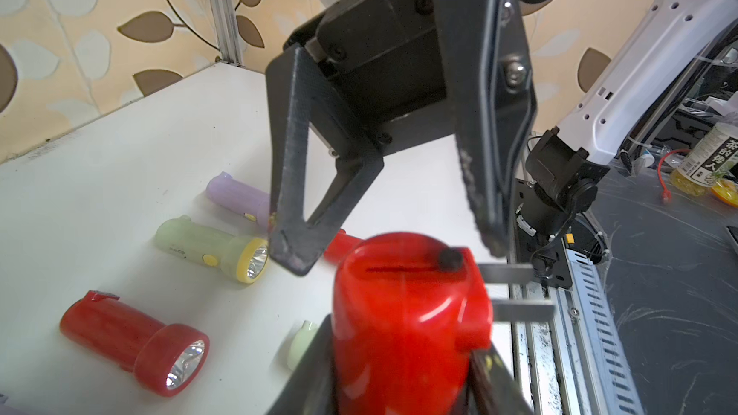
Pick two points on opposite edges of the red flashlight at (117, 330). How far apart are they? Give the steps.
Real size ≈ 12.5 cm
Edges: (71, 306), (197, 372)
Size in pixels = √((197 - 71)² + (372 - 306)²) = 142 px
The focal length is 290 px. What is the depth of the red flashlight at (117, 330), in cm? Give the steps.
Distance from the camera = focal length × real size / size in pixels = 290 × 12.5 / 142 = 25.5 cm
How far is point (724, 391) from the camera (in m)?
0.315
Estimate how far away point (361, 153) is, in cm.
13.9
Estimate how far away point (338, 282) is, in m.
0.072
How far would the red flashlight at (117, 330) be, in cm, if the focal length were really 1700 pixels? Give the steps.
Distance from the camera = focal length × real size / size in pixels = 1700 × 12.5 / 142 = 149.6 cm
